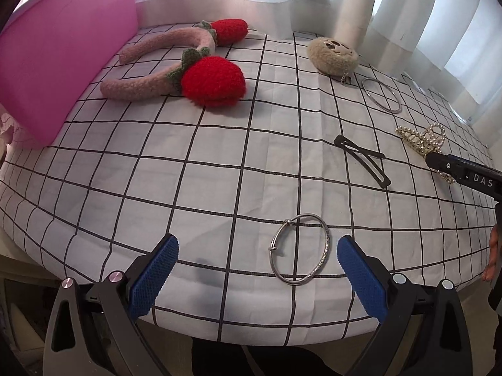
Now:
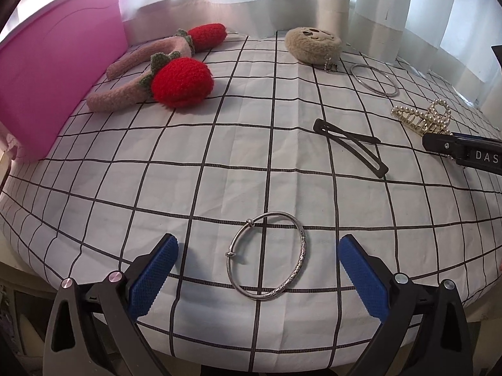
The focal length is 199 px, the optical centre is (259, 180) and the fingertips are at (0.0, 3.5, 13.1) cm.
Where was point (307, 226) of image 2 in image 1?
[330, 225]
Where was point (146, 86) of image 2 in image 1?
[174, 80]
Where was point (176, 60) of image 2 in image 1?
[208, 57]
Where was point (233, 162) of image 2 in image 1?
[269, 168]
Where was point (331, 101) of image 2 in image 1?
[347, 115]
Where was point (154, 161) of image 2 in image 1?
[191, 161]
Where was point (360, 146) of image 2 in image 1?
[370, 160]
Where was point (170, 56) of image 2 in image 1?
[200, 52]
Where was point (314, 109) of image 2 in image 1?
[334, 122]
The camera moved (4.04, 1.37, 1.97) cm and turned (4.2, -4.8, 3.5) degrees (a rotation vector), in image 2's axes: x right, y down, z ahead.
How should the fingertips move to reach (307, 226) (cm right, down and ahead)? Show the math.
Same point in image 1: (330, 225)
Lens distortion: too large to triangulate
Depth ~ 12.0 cm
Right of the camera ~ 3.0 cm
Down from the camera ~ 2.9 cm
From the fingertips = (right, down, depth) - fingertips = (3.0, 2.9, 12.0) - (0.0, 3.5, 13.1) = (3.0, -0.6, -1.1) cm
Between the fingers? maybe
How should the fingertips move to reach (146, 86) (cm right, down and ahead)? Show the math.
Same point in image 1: (174, 80)
Lens distortion: too large to triangulate
Depth ~ 16.6 cm
Right of the camera ~ -11.8 cm
Down from the camera ~ -9.8 cm
From the fingertips = (right, down, depth) - fingertips = (-11.8, -9.8, 16.6) - (0.0, 3.5, 13.1) = (-11.8, -13.3, 3.5) cm
Between the fingers? no
